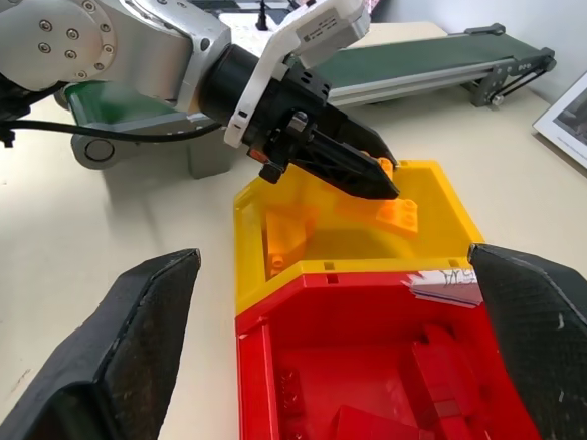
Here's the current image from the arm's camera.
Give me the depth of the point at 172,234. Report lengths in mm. It's about 352mm away.
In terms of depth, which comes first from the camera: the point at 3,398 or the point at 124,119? Going with the point at 3,398.
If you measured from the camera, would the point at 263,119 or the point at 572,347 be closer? The point at 572,347, I think.
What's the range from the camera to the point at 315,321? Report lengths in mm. The point at 315,321 sits about 245mm away.
